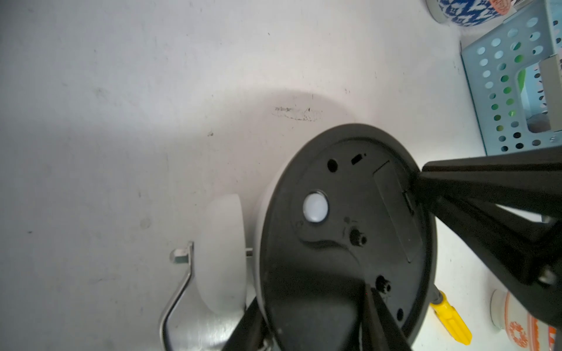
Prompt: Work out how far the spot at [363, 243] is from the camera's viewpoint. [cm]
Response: approximately 10.0 cm

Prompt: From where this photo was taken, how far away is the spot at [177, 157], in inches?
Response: approximately 4.2 in

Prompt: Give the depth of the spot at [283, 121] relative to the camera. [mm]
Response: approximately 141 mm

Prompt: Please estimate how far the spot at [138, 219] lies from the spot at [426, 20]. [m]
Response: approximately 0.356 m

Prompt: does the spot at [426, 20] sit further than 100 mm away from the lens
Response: yes

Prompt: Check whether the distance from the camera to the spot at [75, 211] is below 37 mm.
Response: no

